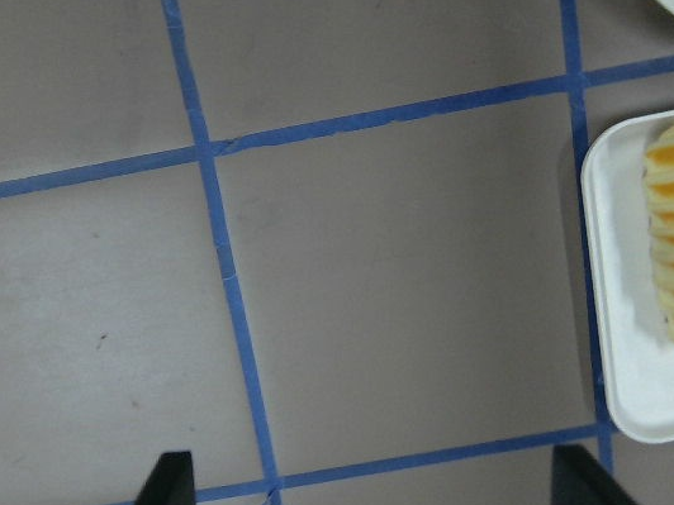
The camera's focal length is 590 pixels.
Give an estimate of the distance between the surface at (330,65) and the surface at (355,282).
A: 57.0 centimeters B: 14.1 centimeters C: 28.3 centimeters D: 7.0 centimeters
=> B: 14.1 centimeters
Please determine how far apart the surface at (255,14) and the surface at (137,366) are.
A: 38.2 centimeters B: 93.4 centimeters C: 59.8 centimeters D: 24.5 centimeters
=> D: 24.5 centimeters
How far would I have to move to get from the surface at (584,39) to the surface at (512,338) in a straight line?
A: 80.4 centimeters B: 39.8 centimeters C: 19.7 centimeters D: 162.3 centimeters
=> C: 19.7 centimeters
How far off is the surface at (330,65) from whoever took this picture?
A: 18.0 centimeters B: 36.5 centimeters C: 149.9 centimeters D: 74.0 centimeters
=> B: 36.5 centimeters
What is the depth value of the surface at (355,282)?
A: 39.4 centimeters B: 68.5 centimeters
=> A: 39.4 centimeters
